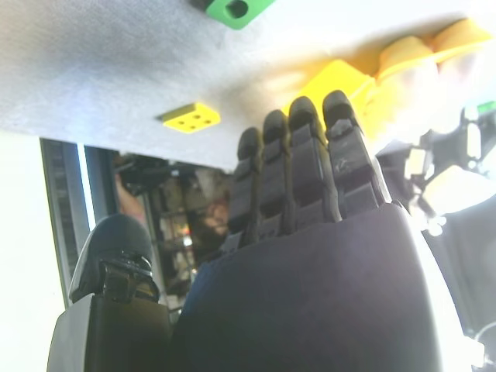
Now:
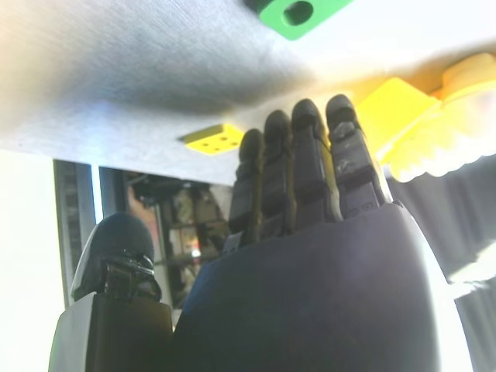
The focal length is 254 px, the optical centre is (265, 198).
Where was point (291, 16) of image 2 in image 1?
[231, 11]
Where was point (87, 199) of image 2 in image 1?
[76, 180]
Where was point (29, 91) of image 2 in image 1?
[25, 75]
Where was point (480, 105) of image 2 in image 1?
[406, 81]
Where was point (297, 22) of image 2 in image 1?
[238, 16]
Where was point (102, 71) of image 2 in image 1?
[86, 57]
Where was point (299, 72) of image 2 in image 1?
[252, 55]
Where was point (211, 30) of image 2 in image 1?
[172, 22]
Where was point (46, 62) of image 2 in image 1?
[40, 50]
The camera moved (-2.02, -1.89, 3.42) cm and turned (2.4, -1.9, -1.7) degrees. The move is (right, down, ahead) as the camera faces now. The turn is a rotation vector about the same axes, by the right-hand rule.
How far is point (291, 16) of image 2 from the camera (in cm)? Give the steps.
Same point in image 1: (231, 11)
Lens distortion: small
Corrected for the turn = (231, 11) rotated by (-2.4, 1.9, 1.7) degrees = (246, 27)
Shift in x = 246 − 291 = -45 px
Pixels from centre = 246 − 265 = -19 px
Depth = (focal length × move right − pixels from centre × move ahead) ÷ shift = (254 × (-2.02) − (-19) × 3.42) ÷ (-45) = (-513.08 − (-64.98)) ÷ (-45) = -448.1 ÷ (-45) = 10.0 cm
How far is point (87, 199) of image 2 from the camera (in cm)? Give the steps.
Same point in image 1: (76, 180)
Lens distortion: small
Corrected for the turn = (76, 180) rotated by (-2.4, 1.9, 1.7) degrees = (90, 186)
Shift in y = 186 − 199 = -13 px
Pixels from centre = 186 − 198 = -12 px
Depth = (focal length × move down − pixels from centre × move ahead) ÷ shift = (254 × (-1.89) − (-12) × 3.42) ÷ (-13) = (-480.06 − (-41.04)) ÷ (-13) = -439.02 ÷ (-13) = 33.8 cm
